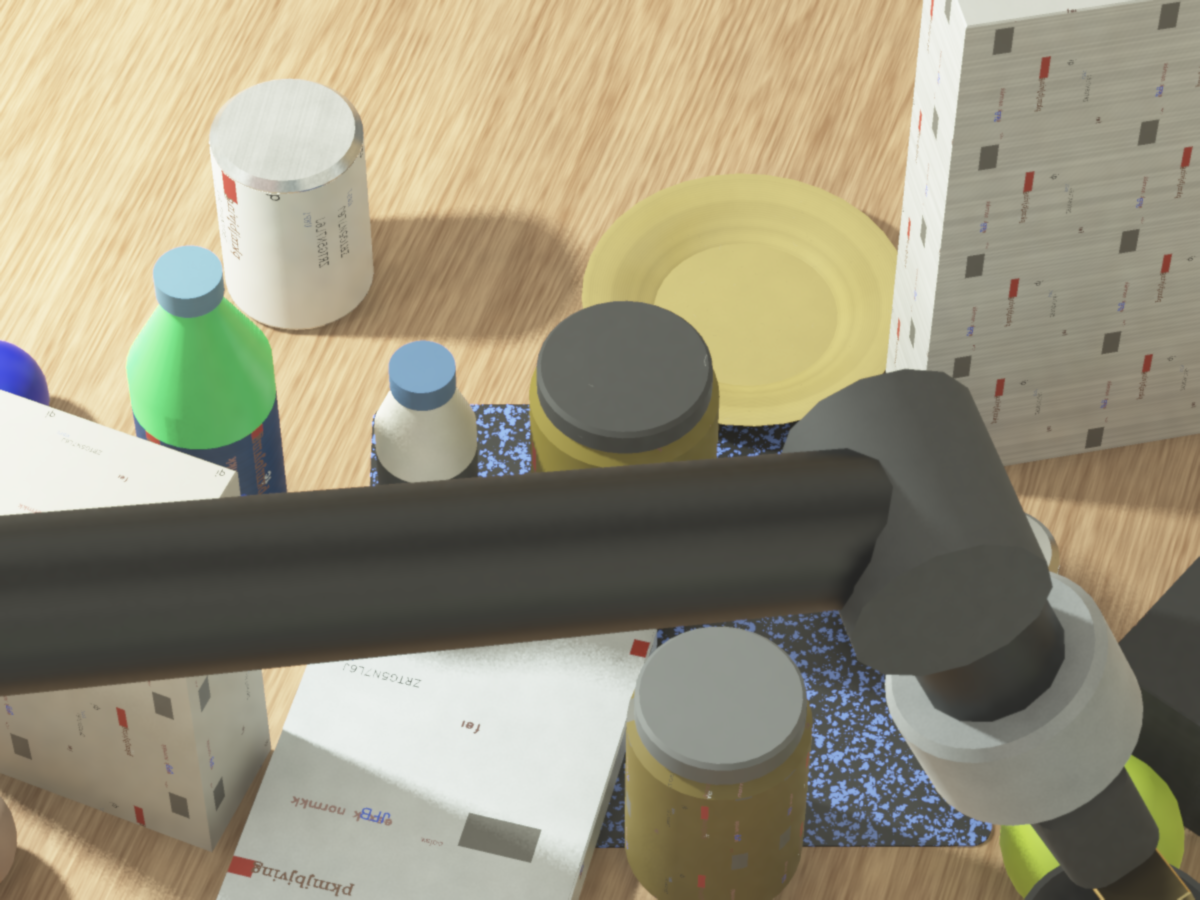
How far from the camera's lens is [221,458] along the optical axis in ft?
5.39

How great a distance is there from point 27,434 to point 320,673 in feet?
0.71

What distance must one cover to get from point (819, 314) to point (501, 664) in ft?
0.89

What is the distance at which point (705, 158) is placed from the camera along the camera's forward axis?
6.261 ft

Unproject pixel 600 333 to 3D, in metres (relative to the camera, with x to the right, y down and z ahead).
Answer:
(0.000, -0.052, 1.648)

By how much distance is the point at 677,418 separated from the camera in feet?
5.31

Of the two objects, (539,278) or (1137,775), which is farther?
(539,278)

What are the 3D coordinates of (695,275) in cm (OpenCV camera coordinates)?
(4.8, -8.7, 185.3)

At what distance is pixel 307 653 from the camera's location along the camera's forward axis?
0.96m

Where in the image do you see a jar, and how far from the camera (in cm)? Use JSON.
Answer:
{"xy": [717, 767], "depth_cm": 153.5}

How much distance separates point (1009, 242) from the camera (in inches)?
64.94

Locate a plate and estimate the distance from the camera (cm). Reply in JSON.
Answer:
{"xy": [758, 286], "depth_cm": 184.8}

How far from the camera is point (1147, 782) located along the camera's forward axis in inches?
62.80

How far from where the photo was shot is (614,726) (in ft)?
5.47

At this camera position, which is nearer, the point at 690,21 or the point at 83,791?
the point at 83,791

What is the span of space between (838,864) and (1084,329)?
27.5cm

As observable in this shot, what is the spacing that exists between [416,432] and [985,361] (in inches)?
10.63

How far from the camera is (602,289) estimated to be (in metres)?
1.83

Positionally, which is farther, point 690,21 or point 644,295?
point 690,21
